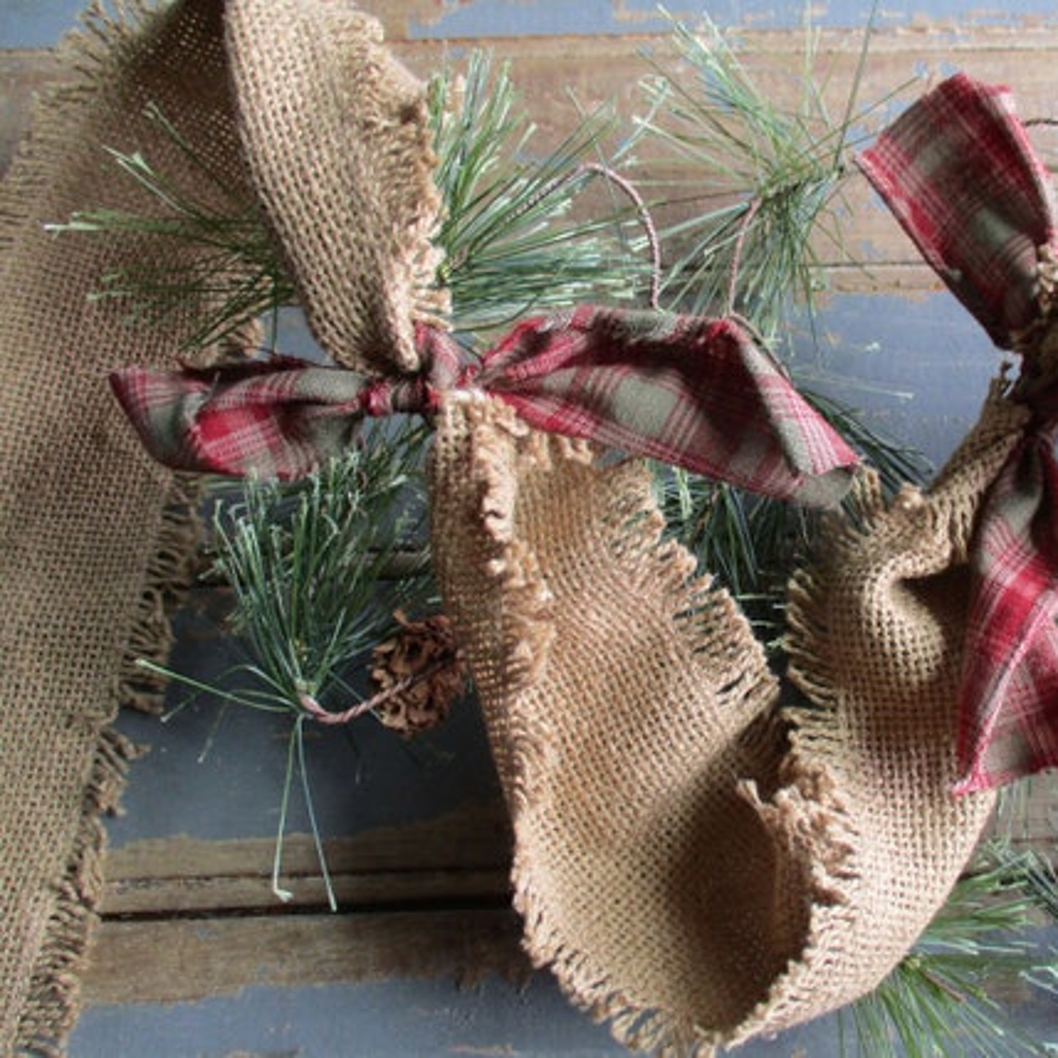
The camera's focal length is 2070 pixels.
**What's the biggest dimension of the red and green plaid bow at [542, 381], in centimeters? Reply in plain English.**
Around 17.0 cm long.

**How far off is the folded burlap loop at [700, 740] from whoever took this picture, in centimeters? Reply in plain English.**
Close to 50.5 cm.

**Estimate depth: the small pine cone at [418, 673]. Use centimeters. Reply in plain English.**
Depth: 51.9 cm.

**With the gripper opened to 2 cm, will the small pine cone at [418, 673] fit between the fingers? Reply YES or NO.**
NO

